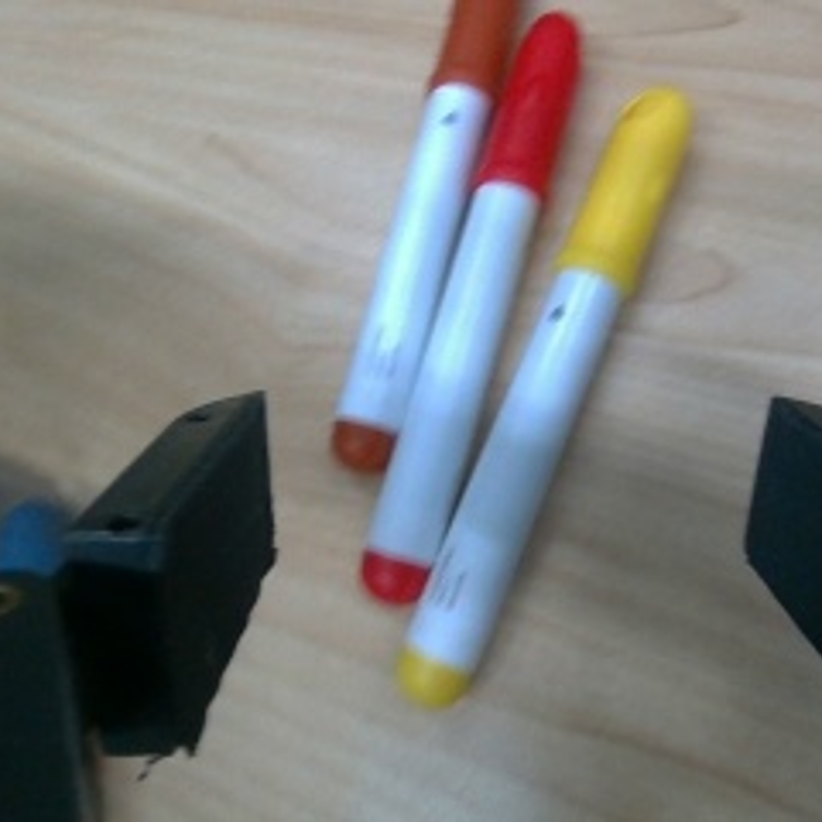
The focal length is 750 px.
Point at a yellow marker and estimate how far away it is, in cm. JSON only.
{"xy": [611, 231], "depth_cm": 15.1}
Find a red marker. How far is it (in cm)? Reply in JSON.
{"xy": [440, 422], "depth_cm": 15.1}
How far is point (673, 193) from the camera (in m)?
0.166
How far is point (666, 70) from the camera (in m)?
0.174
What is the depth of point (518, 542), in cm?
14.5
